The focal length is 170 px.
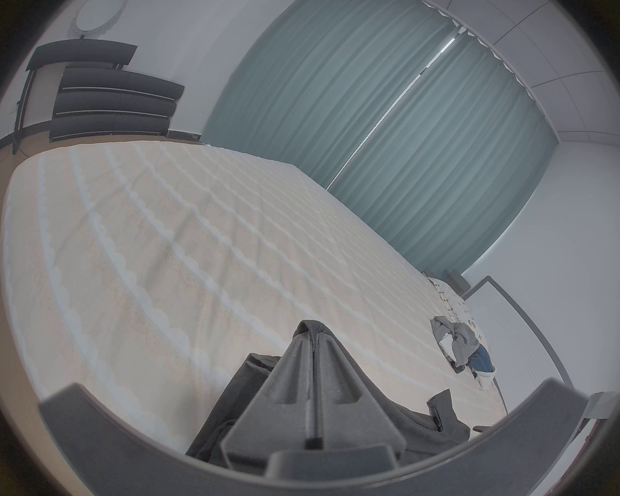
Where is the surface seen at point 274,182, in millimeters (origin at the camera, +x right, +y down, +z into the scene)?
(-146, -267, 663)

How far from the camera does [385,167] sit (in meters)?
1.333

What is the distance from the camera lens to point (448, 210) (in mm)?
1306

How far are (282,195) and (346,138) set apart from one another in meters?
1.140

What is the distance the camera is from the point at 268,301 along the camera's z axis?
23.5 centimetres

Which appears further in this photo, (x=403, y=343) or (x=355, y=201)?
(x=355, y=201)

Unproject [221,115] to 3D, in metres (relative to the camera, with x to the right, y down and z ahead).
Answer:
(-0.989, -1.471, 1.479)

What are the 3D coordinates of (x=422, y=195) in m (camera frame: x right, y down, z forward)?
(1.010, -0.468, 1.334)

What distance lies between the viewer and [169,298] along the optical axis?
0.150 meters

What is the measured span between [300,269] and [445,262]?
6.115ft

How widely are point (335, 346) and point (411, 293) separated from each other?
2.569 ft

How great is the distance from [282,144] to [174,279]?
164.8 centimetres

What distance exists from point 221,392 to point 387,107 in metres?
1.827

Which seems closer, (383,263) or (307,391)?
(307,391)

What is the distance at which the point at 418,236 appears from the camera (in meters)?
1.480

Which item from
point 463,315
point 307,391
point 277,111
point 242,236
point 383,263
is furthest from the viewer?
point 277,111

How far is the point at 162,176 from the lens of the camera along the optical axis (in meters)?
0.268

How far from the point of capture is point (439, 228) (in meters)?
1.397

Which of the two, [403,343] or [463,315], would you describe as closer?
[403,343]

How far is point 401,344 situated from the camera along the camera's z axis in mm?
350

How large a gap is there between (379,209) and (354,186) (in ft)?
0.999

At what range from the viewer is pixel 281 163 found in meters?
1.078

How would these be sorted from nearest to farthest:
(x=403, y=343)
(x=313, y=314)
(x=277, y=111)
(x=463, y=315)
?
(x=313, y=314) → (x=403, y=343) → (x=463, y=315) → (x=277, y=111)
